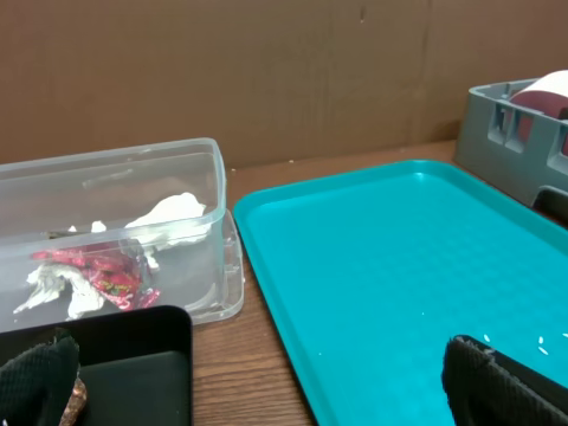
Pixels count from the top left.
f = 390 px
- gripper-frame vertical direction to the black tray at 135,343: down
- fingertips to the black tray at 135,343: 23 cm
